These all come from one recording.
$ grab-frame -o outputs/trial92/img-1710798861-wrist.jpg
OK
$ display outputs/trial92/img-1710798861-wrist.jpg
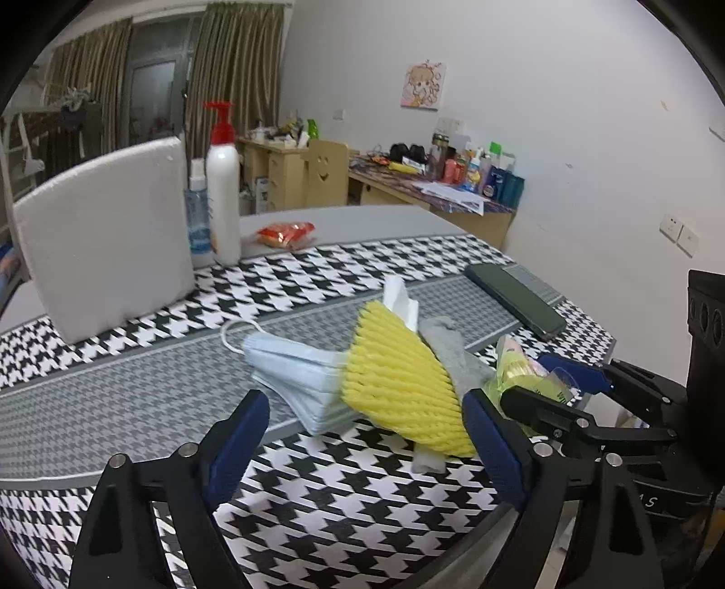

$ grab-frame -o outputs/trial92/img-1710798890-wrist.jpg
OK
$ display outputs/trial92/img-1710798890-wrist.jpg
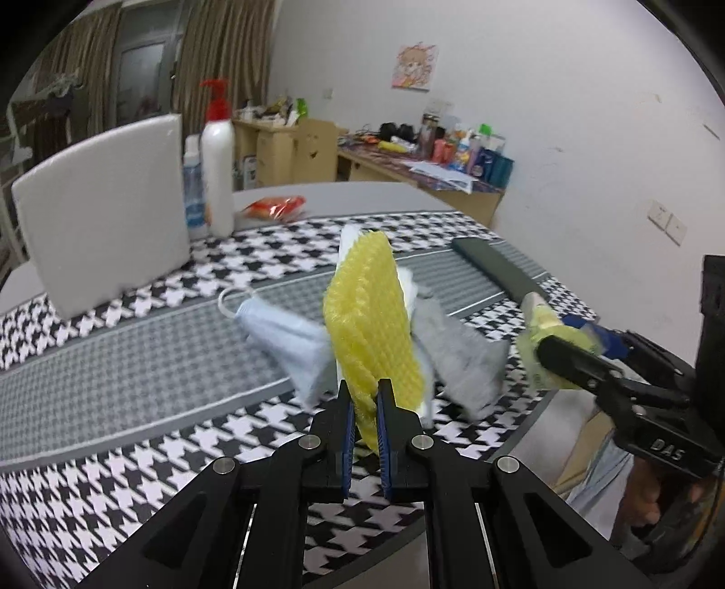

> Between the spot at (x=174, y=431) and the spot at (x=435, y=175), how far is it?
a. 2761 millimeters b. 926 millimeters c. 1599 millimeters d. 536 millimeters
b
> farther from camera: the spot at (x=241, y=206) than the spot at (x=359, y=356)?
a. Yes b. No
a
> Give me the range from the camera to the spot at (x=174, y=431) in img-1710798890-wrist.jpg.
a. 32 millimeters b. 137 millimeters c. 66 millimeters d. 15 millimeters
b
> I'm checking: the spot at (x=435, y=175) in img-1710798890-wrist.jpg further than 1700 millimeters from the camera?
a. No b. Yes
a
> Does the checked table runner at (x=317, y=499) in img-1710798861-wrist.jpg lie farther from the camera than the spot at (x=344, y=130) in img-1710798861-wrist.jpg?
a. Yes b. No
b
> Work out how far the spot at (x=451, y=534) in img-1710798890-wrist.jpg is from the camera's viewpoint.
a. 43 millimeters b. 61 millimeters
a
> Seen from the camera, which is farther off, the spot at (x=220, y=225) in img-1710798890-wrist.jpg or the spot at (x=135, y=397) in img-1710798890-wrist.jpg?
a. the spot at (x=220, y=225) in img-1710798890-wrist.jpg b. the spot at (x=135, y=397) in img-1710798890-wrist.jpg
a
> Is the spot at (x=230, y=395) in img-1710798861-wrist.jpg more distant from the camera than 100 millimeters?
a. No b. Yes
b
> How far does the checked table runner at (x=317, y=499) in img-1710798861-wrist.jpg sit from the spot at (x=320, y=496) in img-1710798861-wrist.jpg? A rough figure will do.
2 millimeters
